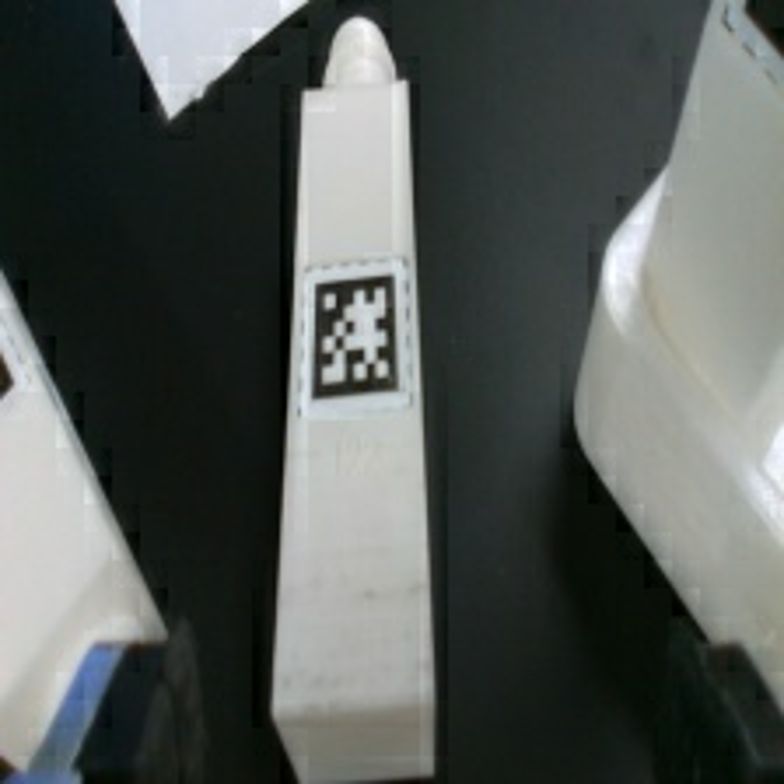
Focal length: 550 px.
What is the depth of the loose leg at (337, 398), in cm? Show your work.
True size ≈ 2.9 cm
Opposite edges: (287, 397), (420, 401)
Apparent size = √((420 − 287)² + (401 − 397)²) = 133 px
Depth = focal length × true size ÷ apparent size = 550 × 2.9 ÷ 133 = 12.0 cm
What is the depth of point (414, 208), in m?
0.183
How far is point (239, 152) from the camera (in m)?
0.196
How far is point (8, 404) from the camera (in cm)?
13.2
